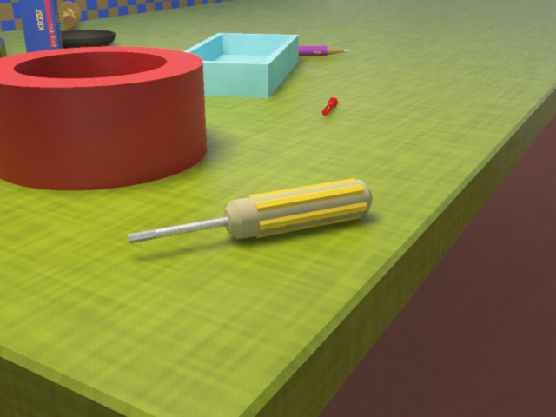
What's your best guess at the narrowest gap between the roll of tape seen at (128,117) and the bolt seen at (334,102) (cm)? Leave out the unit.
8.8
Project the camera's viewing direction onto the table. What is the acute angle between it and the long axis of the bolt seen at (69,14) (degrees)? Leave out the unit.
17
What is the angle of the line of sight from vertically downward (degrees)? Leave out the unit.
67
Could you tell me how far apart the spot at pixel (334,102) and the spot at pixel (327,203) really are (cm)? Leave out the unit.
19.8
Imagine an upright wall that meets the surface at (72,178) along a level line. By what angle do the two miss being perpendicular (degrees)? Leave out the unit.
90
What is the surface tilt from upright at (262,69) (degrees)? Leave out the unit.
0
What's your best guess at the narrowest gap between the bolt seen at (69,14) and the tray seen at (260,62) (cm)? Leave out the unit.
25.5
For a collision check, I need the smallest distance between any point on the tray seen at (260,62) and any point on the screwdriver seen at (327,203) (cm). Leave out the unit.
21.0
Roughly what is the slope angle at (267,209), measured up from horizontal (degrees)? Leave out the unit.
68
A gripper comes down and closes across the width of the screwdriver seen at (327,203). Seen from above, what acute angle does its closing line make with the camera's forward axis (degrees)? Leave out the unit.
24
